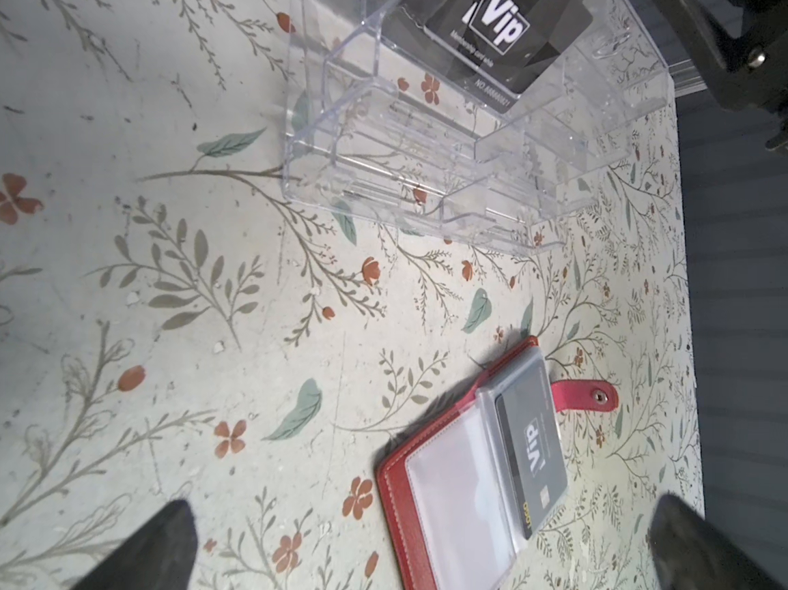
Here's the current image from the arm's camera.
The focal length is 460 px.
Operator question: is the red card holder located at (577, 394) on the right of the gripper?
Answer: yep
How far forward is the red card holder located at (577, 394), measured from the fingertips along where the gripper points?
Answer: 0.185 m
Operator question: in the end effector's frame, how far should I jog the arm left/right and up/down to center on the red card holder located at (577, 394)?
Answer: right 0.110 m and down 0.137 m
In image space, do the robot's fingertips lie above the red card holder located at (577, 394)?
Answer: nope
